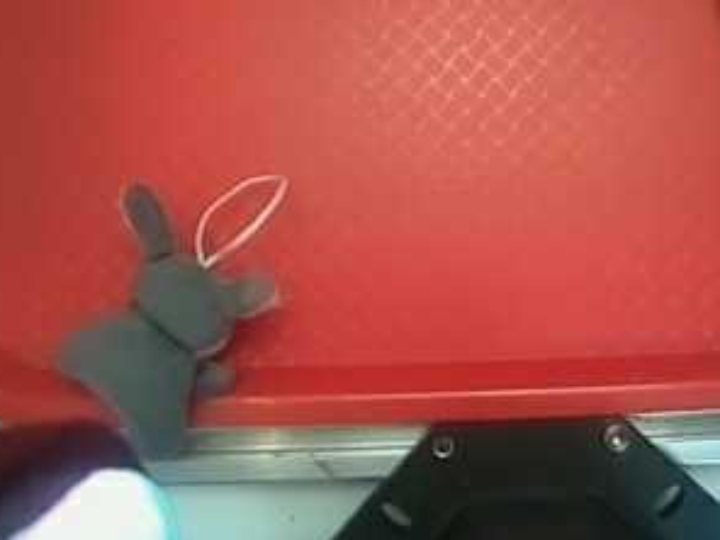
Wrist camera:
1. Find the distance between the grey plush bunny and the camera. [cm] A rough figure will do.
27 centimetres.
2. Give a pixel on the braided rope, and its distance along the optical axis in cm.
I can't tell, because I don't see any braided rope.
